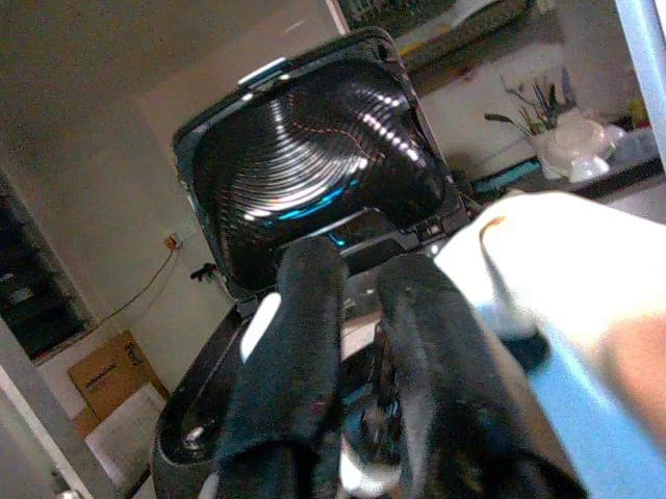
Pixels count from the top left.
Prompt: The spot at pixel <290, 59> is how far from the camera (centimetres)? Leave out the unit.
Response: 70.4

Prompt: What distance is there between the spot at pixel <318, 221> and the spot at pixel <343, 38> (centimetres)? Leave out the unit.
Response: 30.2

Prompt: how far away is the spot at pixel <356, 41> from the camera in this shot
Report lengths in centimetres. Leave out the unit.
Response: 68.0

Prompt: What's the camera's distance to the spot at pixel <343, 38> (centimetres)? Leave out the unit.
Response: 68.4

